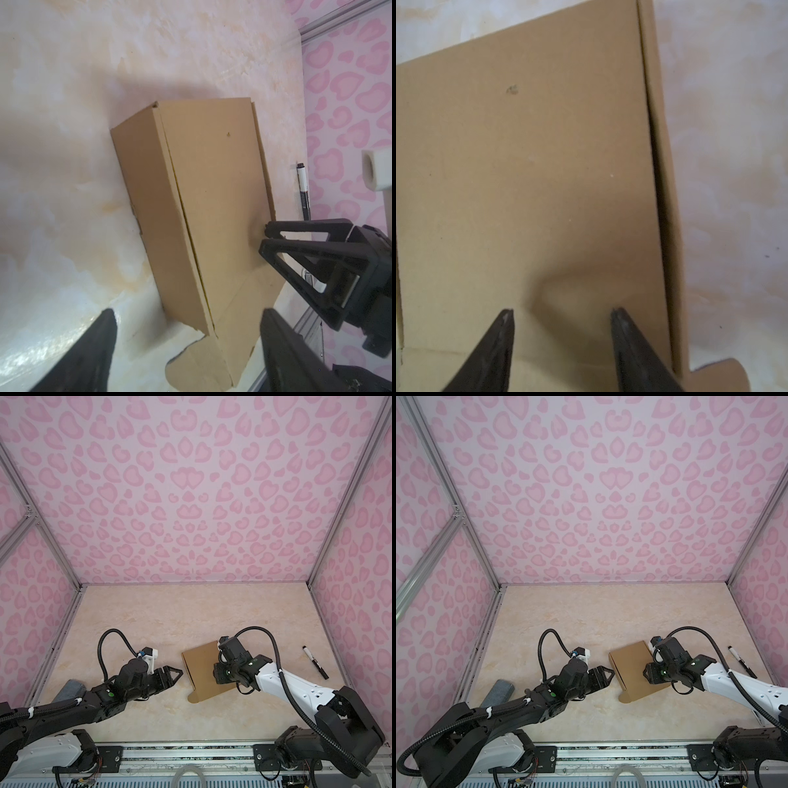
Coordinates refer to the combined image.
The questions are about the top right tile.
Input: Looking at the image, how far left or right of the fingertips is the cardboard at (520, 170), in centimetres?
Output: Should be 1.8 cm left.
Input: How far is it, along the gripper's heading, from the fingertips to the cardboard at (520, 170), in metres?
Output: 0.041 m in the pointing direction.
